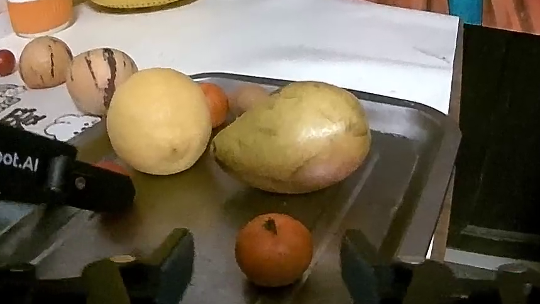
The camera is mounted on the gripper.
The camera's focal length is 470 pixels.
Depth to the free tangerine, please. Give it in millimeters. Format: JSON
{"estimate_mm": 166}

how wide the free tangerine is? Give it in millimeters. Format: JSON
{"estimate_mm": 29}

